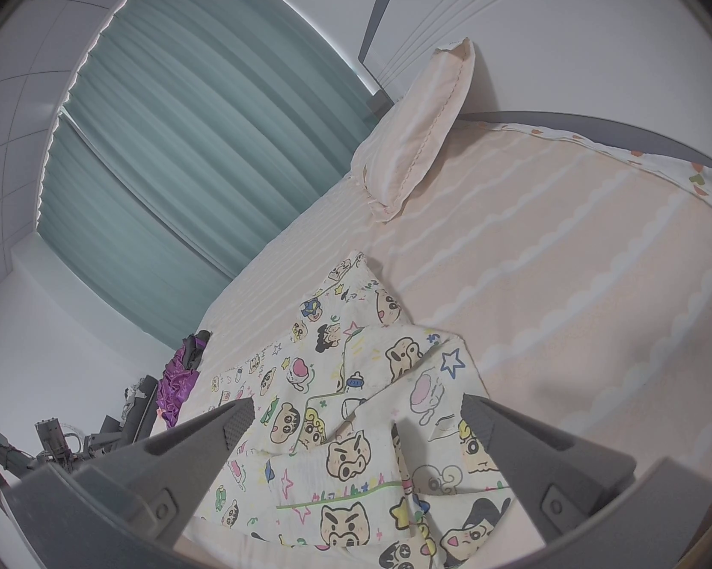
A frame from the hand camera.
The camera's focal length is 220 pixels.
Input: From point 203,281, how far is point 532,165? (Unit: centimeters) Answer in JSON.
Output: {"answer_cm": 222.6}
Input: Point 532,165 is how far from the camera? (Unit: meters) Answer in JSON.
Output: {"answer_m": 0.261}
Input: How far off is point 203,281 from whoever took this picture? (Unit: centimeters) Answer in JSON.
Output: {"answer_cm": 174.8}
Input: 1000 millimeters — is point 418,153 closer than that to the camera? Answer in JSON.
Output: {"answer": true}
